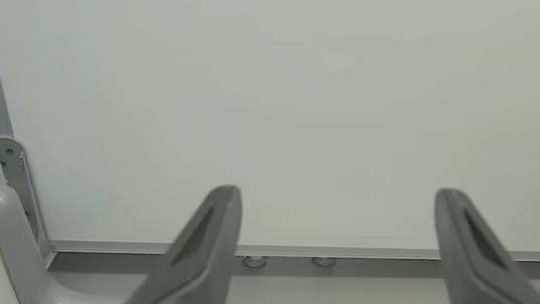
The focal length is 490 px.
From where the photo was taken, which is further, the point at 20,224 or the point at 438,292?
the point at 438,292

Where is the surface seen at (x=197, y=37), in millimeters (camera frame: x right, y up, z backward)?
(-74, 125, -545)

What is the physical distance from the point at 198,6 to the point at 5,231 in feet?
0.980

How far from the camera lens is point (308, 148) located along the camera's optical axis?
616 mm

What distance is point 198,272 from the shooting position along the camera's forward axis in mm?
81

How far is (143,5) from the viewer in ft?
1.733

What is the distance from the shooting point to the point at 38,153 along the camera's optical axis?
0.618m

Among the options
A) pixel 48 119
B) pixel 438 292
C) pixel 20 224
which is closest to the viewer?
pixel 20 224

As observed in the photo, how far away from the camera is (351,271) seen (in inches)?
30.40

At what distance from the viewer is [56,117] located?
0.593 m

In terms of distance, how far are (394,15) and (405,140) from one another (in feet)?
0.528

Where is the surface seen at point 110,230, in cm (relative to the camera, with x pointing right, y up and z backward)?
(-21.2, -10.6, -67.9)

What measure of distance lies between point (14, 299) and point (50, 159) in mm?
169

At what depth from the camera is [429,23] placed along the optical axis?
0.536 meters

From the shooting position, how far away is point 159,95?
1.901 ft

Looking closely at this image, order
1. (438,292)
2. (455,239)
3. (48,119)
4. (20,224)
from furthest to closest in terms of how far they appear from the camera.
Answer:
(438,292) > (48,119) > (20,224) > (455,239)

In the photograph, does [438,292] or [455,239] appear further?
[438,292]

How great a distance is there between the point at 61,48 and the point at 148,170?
0.566 ft

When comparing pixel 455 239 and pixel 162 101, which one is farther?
pixel 162 101

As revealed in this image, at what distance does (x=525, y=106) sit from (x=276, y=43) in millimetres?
324

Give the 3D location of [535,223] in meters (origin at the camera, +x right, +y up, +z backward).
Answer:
(0.401, -0.106, -0.683)

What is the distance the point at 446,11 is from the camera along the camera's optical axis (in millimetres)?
528

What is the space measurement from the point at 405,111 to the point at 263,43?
0.193m
